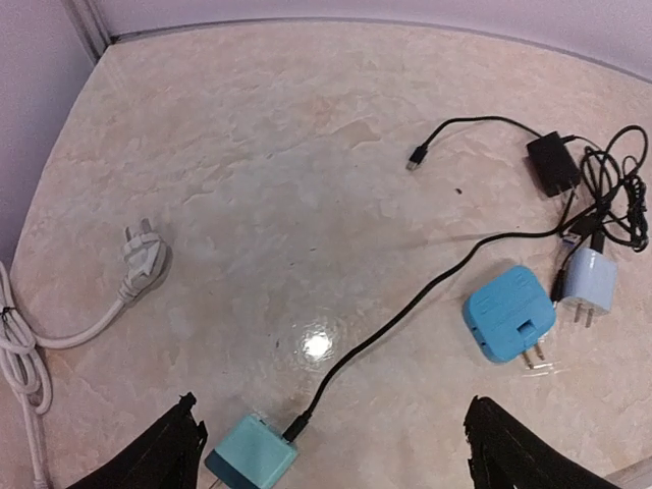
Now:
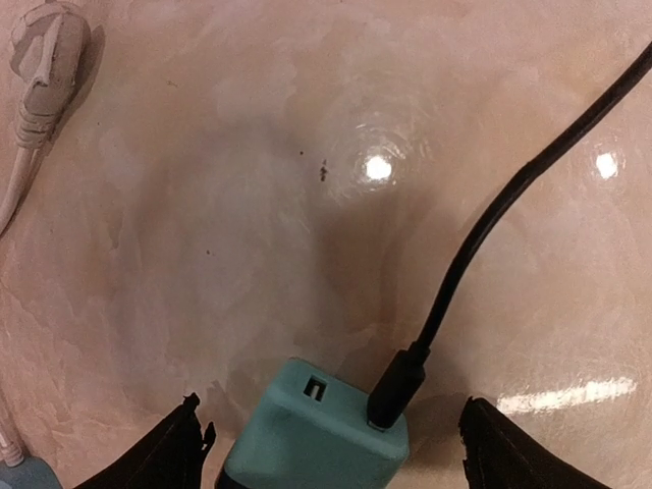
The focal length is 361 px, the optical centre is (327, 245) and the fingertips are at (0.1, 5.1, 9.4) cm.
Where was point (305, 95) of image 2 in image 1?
[271, 310]
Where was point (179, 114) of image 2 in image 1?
[214, 308]
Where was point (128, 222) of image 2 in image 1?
[183, 354]
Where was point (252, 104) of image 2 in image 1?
[249, 311]
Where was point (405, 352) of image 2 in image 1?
[301, 416]
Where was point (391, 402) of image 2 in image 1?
[293, 434]
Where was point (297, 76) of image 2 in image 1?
[269, 301]
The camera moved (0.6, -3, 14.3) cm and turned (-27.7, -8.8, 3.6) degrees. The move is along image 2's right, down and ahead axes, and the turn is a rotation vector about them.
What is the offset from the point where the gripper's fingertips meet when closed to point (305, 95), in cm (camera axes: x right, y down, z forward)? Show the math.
Same point in image 1: (271, 310)
Lens distortion: too large to triangulate
Estimated depth ≈ 9.7 cm
Right of the camera ≈ -0.6 cm
Down from the camera ≈ -4.3 cm
Offset = (right, down, depth) - fingertips = (-0.6, -4.3, 9.7) - (0.1, 5.1, 9.4) = (-0.7, -9.4, 0.3) cm
Would closing now pinch that exact spot? no
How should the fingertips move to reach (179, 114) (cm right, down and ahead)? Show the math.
Same point in image 1: (214, 308)
Lens distortion: too large to triangulate
Estimated depth ≈ 10.4 cm
Right of the camera ≈ -4.7 cm
Down from the camera ≈ -4.2 cm
Offset = (right, down, depth) - fingertips = (-4.7, -4.2, 10.4) - (0.1, 5.1, 9.4) = (-4.8, -9.3, 1.0) cm
Would closing now pinch that exact spot? no
